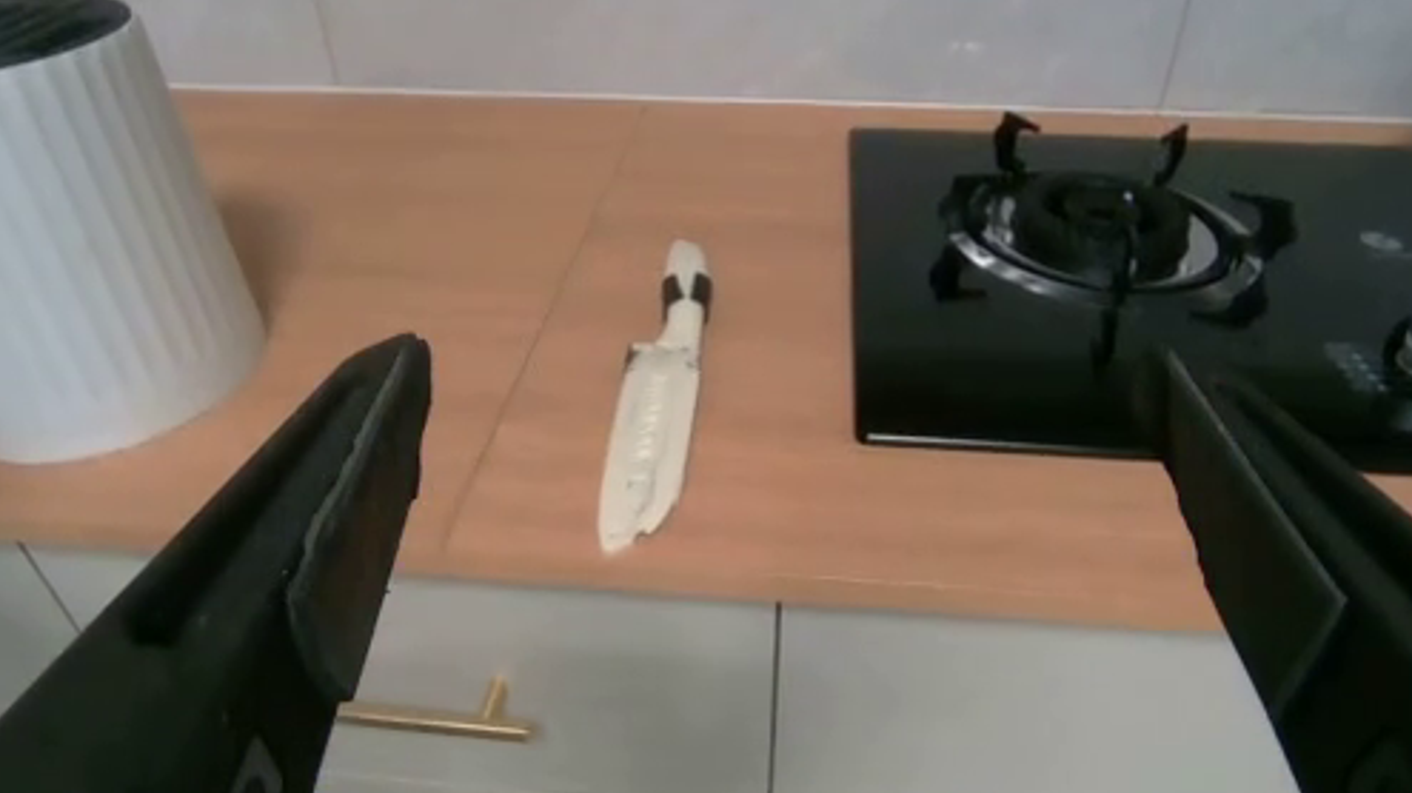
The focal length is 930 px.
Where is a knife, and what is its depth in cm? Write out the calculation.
Pixel: (657, 412)
Edge pixels: (621, 393), (694, 405)
Span in the image = √((694 − 621)² + (405 − 393)²) = 74 px
Real span ≈ 3.6 cm
Distance from the camera = focal length × real span / span in the image = 930 × 3.6 / 74 = 45.2 cm
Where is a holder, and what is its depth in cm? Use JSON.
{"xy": [24, 215], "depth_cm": 41.2}
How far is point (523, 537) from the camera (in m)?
0.421
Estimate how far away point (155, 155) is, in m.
0.459
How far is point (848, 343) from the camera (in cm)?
50.5
